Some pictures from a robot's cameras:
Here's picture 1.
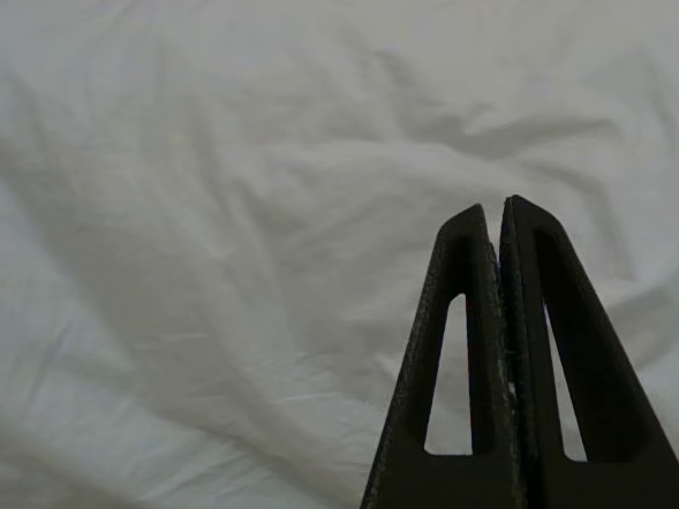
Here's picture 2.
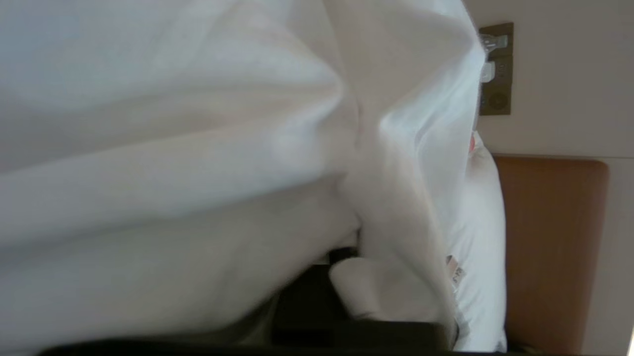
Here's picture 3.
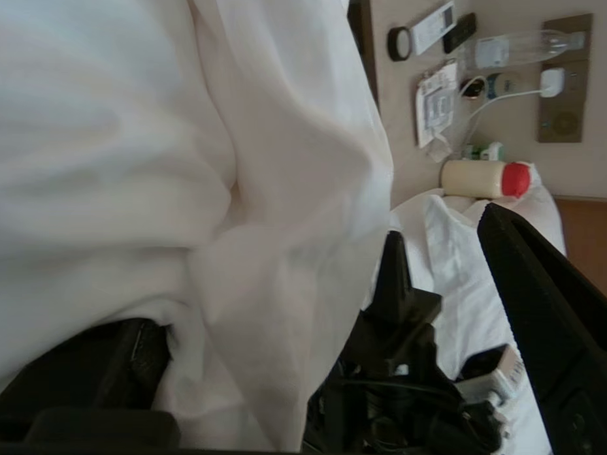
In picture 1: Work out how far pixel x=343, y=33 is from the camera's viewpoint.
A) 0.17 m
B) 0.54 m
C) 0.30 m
B)
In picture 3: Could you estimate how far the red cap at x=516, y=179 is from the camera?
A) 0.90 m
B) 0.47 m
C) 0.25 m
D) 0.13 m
A)
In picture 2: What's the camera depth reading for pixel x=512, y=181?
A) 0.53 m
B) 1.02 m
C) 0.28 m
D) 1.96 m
B)
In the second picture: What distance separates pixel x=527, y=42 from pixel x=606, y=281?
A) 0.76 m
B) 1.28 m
A)
